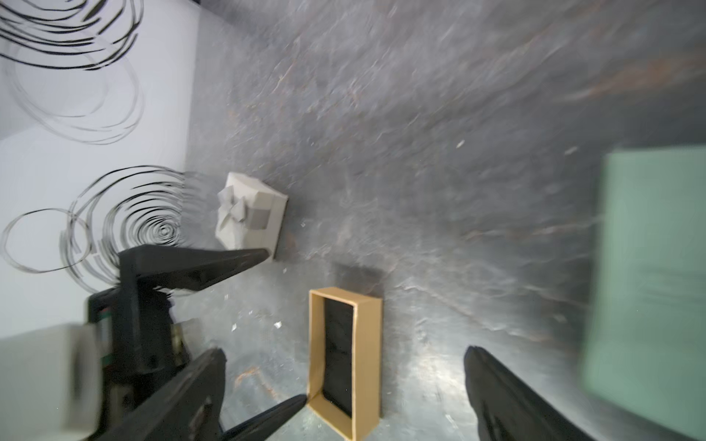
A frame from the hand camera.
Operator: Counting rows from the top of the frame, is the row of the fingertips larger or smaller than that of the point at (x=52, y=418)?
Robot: The row number is smaller for the fingertips.
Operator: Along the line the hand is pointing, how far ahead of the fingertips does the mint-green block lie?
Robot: The gripper's remaining advance to be level with the mint-green block is 0.6 cm.
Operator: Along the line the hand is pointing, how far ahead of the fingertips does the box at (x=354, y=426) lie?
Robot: The gripper's remaining advance to be level with the box at (x=354, y=426) is 1.8 cm.
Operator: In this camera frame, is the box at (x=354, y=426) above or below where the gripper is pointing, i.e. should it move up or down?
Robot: The gripper, to aim squarely at the box at (x=354, y=426), must move in the image down.
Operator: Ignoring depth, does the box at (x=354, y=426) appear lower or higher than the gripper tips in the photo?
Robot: The box at (x=354, y=426) is lower in the photo.
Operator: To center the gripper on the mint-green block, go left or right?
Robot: The side of the gripper that the mint-green block is on is the right.
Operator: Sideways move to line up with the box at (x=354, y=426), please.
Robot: To line the gripper up with the box at (x=354, y=426), it needs to move 0.4 cm to the right.
